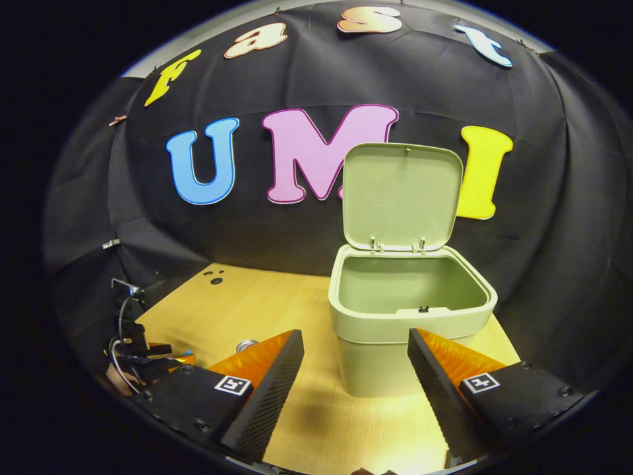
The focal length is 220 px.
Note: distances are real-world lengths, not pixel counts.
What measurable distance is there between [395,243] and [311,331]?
1.129ft

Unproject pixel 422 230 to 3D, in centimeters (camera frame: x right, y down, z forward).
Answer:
(17.3, -1.4, 31.9)

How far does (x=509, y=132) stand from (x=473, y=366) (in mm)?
627

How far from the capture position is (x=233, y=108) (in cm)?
48.6

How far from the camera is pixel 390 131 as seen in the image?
431 mm

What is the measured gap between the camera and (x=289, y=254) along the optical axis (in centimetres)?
72.1

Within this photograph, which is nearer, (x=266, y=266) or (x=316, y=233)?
(x=316, y=233)

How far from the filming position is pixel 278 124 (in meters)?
0.488

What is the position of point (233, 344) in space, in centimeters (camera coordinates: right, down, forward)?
(-22.5, 30.1, 44.9)

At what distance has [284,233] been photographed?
676mm

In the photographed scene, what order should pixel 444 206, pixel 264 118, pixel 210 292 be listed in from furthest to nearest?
pixel 210 292
pixel 264 118
pixel 444 206

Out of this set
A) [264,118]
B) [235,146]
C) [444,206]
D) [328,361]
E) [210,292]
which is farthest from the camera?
[210,292]

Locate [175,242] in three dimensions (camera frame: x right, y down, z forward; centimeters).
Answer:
(-67.6, 1.7, 83.9)

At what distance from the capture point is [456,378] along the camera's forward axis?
6.0 centimetres

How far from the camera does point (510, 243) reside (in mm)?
469

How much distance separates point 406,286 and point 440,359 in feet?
1.077

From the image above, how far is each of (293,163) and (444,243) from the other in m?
0.429

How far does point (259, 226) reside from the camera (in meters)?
0.684

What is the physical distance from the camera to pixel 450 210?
0.292m

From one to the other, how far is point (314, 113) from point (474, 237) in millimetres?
598

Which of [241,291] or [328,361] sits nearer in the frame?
[328,361]

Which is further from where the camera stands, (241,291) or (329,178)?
(241,291)

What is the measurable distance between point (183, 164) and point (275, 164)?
360 millimetres
